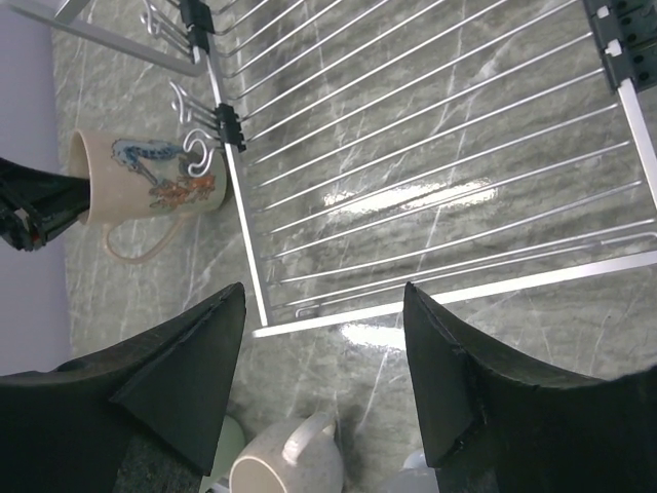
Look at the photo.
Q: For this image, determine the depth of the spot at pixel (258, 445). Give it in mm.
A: ~367 mm
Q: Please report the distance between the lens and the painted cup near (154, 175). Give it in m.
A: ~0.411 m
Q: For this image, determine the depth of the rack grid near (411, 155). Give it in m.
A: ~0.352 m
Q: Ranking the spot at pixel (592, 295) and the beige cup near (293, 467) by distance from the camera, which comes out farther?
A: the beige cup near (293, 467)
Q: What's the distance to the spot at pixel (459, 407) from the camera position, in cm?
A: ~7.6 cm
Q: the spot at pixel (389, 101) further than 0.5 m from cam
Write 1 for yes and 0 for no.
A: 0
